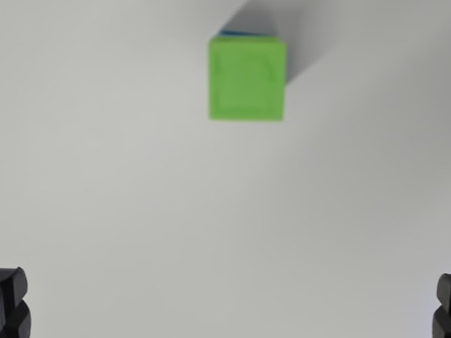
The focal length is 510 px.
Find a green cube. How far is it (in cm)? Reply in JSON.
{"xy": [247, 63], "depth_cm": 35.5}
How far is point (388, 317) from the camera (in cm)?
53.8
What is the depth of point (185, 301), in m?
0.53
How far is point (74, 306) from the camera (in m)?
0.53
